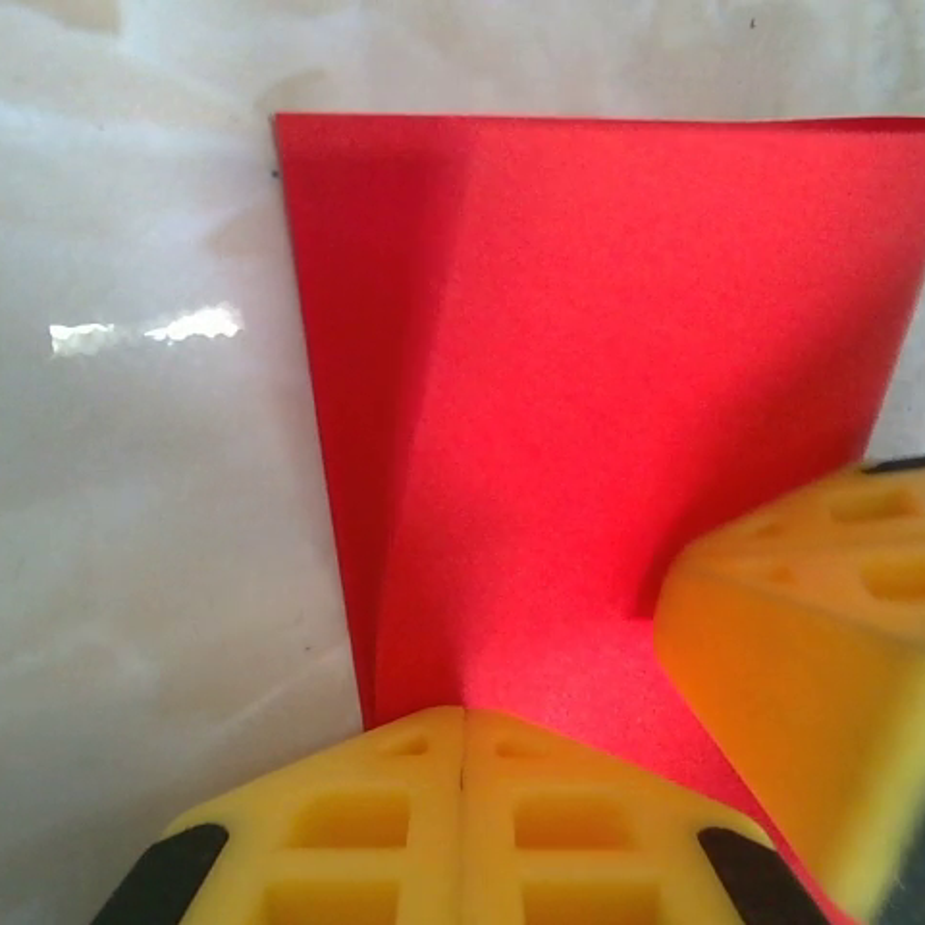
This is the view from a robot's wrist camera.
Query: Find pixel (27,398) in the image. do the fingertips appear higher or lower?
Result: lower
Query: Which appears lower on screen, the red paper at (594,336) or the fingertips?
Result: the fingertips
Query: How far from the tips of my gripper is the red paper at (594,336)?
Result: ~0.052 metres
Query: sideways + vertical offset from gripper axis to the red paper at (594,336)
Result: 0.015 metres to the right; 0.047 metres up
